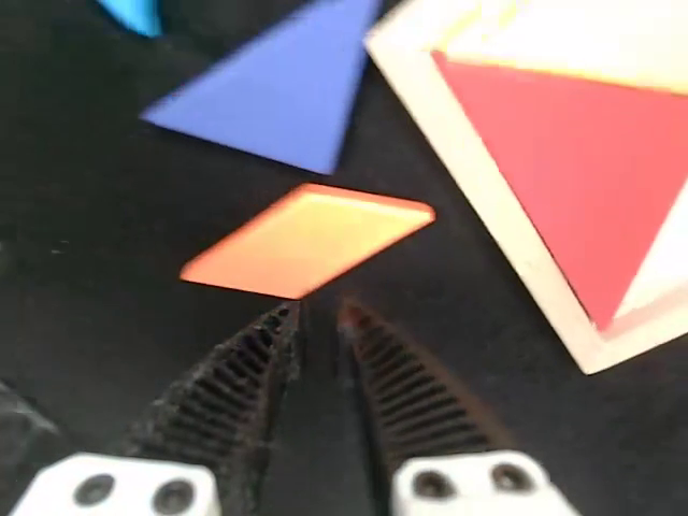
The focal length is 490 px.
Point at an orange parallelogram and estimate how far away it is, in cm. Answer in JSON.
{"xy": [306, 239], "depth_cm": 14.2}
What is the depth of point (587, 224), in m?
0.135
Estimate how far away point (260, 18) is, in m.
0.116
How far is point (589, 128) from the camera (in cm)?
12.2
